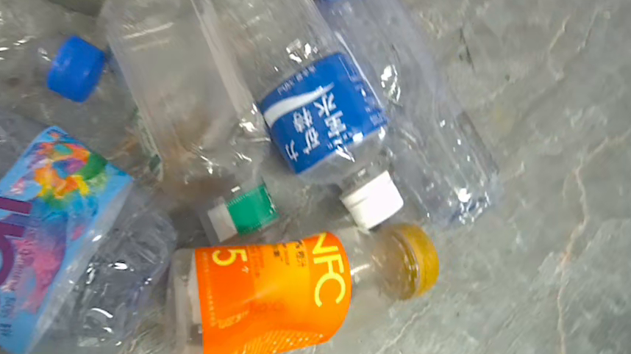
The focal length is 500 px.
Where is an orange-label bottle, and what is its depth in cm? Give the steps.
Position in the image: (276, 291)
Edge pixels: (201, 312), (351, 293)
Size in pixels = √((351 - 201)² + (312 - 293)²) = 151 px
Physical size ≈ 7.3 cm
Depth = focal length × physical size / size in pixels = 500 × 7.3 / 151 = 24.2 cm
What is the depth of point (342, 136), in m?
0.27
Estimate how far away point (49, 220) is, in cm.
22.6
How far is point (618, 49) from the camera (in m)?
0.44
